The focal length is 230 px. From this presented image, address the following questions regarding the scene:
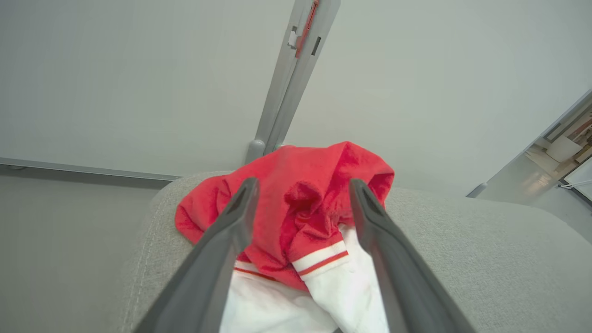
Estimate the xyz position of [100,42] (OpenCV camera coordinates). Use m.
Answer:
(-0.342, -0.215, 0.377)

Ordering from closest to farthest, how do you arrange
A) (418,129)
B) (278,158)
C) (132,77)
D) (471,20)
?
(278,158)
(132,77)
(471,20)
(418,129)

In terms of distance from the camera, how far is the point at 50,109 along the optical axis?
0.428 meters

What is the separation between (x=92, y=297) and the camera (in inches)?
16.02

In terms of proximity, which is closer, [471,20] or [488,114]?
[471,20]

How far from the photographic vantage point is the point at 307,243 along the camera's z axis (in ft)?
0.591

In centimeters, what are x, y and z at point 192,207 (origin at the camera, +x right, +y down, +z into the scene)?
(-9.9, 4.1, 21.7)

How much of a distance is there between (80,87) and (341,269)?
56.1cm

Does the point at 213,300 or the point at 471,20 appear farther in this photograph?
the point at 471,20

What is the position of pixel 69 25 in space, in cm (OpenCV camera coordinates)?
(-37.6, -23.4, 34.9)

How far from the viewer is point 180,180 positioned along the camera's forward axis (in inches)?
11.78

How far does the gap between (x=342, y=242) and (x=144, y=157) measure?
55.5 cm

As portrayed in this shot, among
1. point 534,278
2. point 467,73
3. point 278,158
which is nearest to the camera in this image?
point 278,158

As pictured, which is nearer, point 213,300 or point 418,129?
point 213,300

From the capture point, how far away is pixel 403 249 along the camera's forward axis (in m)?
0.069

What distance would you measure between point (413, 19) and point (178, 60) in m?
0.482

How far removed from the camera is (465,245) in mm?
332

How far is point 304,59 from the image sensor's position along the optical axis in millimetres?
479

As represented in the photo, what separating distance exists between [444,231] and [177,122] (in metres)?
0.560

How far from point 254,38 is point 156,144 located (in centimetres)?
33.5

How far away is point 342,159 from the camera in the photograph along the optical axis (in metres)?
0.210

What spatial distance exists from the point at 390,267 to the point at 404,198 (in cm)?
35.7

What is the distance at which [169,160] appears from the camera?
22.52 inches
